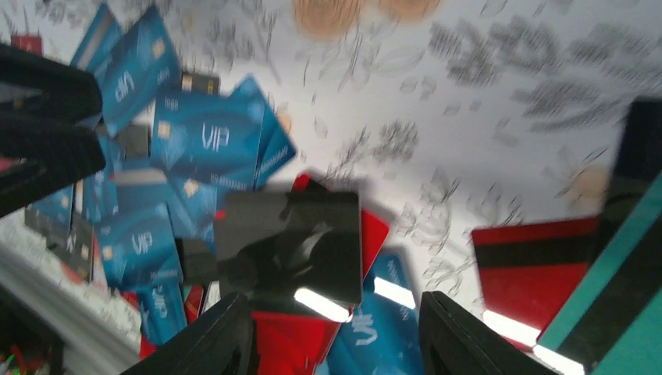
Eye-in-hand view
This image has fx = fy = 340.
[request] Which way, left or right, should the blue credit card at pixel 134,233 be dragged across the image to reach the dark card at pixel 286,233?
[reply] Right.
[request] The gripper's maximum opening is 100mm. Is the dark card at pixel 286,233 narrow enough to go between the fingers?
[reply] Yes.
